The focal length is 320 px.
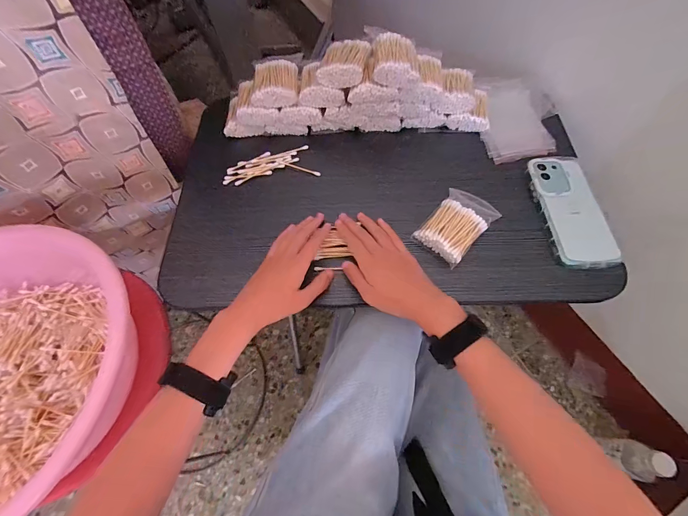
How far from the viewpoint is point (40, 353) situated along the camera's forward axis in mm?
399

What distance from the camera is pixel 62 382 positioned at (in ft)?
1.253

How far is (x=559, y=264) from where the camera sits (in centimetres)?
39.4

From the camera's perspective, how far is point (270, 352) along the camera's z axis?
84.0 cm

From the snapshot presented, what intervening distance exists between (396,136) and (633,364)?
24.96 inches

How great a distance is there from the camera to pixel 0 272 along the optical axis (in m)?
0.425

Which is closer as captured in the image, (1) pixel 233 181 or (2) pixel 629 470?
(1) pixel 233 181

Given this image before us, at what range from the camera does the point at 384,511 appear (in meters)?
0.356

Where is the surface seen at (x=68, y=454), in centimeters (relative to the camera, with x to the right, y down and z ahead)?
(-24.9, 17.8, 28.7)

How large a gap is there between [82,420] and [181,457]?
0.351 feet

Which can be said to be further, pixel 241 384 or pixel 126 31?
pixel 241 384

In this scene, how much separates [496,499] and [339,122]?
549 mm

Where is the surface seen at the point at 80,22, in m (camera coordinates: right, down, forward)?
(-0.287, -0.256, 0.346)

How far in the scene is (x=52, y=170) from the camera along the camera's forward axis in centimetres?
43.7

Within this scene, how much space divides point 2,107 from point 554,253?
674mm

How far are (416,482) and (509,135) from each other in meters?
0.508

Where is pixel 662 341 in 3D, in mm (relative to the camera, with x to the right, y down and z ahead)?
(540, 142, 538)

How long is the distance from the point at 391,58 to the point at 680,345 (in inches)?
24.86

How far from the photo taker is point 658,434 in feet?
1.925

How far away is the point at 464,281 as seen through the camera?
0.424 m

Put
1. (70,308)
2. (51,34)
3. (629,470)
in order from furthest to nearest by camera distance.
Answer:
(629,470) > (70,308) > (51,34)

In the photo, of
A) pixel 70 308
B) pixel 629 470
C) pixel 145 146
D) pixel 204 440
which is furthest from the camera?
pixel 204 440
